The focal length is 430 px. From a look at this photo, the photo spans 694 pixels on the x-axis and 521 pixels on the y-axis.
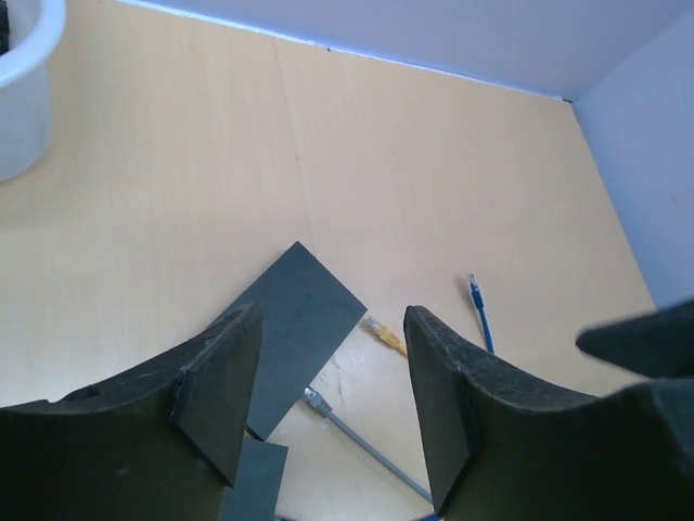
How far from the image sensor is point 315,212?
471 mm

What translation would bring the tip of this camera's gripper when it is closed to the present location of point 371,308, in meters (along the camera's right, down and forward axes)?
(0.029, 0.029, 0.309)

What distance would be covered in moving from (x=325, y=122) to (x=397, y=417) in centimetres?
35.3

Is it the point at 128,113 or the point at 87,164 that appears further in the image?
the point at 128,113

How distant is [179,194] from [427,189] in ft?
1.02

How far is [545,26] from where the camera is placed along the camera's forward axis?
634 millimetres

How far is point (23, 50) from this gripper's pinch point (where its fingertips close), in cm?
24.9

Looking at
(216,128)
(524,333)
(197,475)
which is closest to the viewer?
(197,475)

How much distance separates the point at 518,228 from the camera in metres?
0.62

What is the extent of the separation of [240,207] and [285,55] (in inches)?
9.14

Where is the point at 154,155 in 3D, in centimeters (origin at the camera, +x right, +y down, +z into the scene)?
(-19.1, -10.8, 41.2)

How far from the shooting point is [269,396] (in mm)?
357

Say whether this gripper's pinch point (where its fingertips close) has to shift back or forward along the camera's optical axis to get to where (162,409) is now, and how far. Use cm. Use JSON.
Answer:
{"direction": "back", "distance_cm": 7.7}

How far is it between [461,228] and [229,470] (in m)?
0.50

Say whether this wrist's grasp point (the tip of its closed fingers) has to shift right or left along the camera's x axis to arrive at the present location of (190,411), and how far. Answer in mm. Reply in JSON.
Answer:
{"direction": "left", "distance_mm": 26}

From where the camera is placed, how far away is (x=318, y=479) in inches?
14.69

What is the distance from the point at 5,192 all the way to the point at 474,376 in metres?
0.41

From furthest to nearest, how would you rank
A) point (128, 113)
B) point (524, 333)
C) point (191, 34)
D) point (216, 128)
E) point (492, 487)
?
point (524, 333), point (191, 34), point (216, 128), point (128, 113), point (492, 487)

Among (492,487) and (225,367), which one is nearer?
(492,487)

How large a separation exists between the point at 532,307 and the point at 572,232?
182 mm

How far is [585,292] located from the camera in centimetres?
63.3

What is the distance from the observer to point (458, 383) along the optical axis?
0.08 metres

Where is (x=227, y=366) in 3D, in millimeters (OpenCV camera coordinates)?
(-32, 26, 109)

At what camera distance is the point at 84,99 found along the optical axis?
399 mm

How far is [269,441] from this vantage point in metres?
0.37

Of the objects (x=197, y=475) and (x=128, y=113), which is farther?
(x=128, y=113)

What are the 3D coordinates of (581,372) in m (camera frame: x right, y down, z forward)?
(0.314, 0.144, 0.569)
